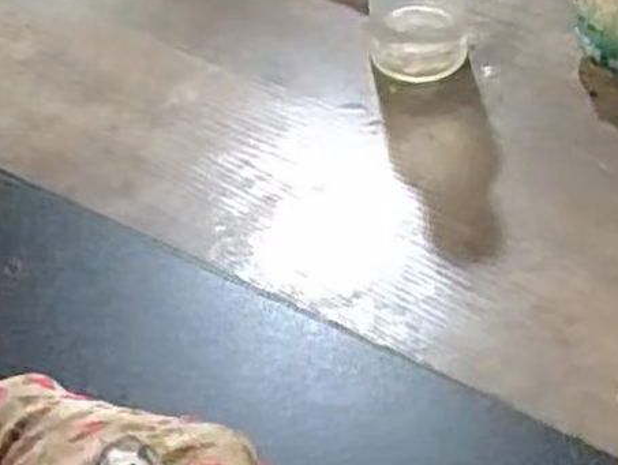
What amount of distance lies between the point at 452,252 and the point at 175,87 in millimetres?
233

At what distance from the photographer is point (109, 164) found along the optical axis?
61.0 cm

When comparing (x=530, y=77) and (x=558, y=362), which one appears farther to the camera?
(x=530, y=77)

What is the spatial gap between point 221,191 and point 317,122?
82 mm

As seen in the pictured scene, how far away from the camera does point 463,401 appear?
0.38 m

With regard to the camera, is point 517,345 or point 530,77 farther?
point 530,77

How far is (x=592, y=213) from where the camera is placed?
558 mm

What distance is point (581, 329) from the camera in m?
0.50

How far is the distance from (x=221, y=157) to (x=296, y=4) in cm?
16.6

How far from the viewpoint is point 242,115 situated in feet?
2.10

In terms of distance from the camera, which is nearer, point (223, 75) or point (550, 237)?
point (550, 237)

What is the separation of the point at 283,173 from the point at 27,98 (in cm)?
19.0

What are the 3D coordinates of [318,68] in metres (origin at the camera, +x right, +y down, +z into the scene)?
(0.007, -0.111, 0.660)

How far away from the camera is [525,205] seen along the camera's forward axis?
569 millimetres

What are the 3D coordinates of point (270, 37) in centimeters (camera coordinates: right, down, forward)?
(-2.7, -14.0, 69.6)

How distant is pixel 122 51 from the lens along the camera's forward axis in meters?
0.69

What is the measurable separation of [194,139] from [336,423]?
292mm

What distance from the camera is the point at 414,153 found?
1.950ft

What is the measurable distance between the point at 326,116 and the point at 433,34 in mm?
88

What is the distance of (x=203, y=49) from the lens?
2.242 feet

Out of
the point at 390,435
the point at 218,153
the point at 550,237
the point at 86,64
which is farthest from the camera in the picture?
the point at 86,64

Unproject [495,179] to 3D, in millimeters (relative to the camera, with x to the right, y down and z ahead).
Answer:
(110, -31, 570)

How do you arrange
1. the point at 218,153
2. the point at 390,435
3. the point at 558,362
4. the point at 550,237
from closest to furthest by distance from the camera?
the point at 390,435 < the point at 558,362 < the point at 550,237 < the point at 218,153
